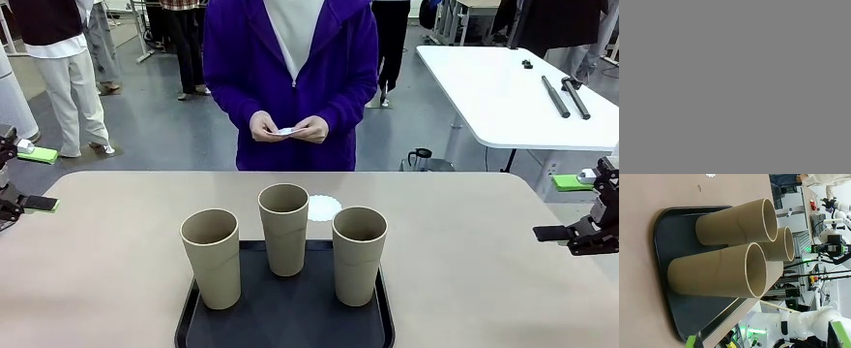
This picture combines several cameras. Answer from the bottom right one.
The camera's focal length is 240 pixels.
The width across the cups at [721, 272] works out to 7 centimetres.
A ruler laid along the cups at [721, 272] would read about 17 centimetres.
